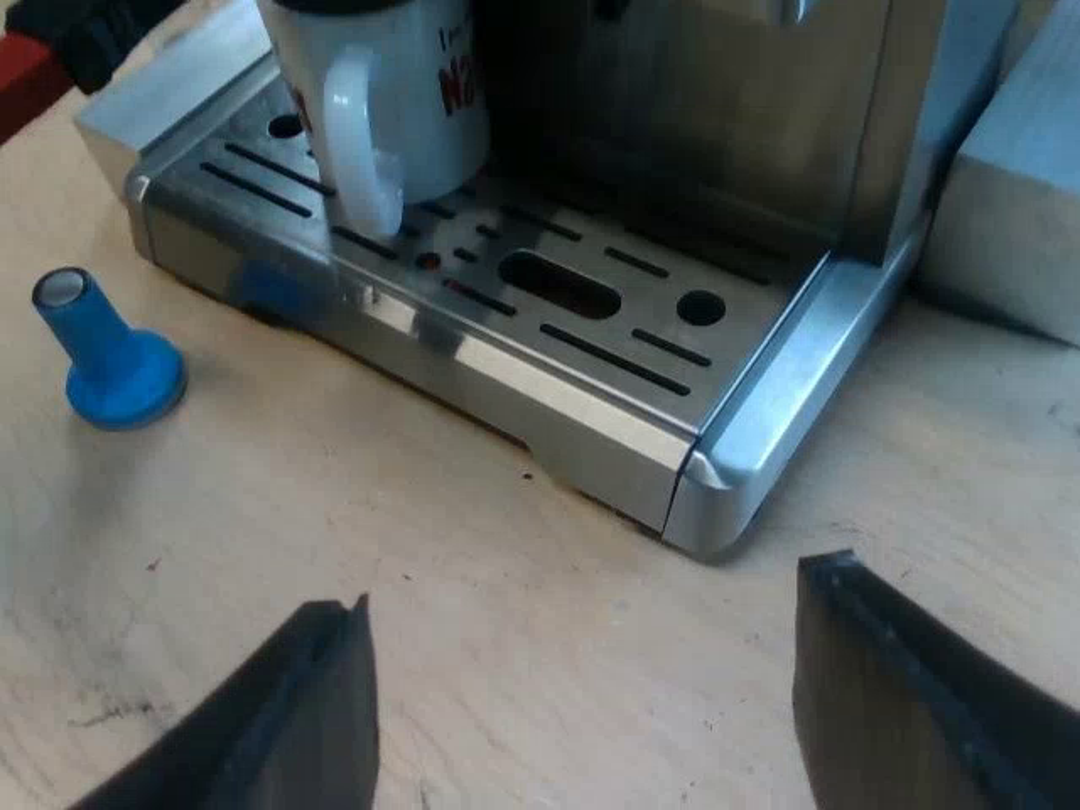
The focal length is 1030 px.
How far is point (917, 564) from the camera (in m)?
0.397
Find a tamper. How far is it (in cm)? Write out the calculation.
Location: (105, 355)
Edge pixels: (32, 300), (165, 412)
Size in the image = √((165 − 32)² + (412 − 300)²) = 174 px
Real size ≈ 7.2 cm
Depth = focal length × real size ÷ size in the image = 1030 × 7.2 ÷ 174 = 42.6 cm
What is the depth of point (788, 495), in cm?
41.8
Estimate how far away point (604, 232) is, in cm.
43.1
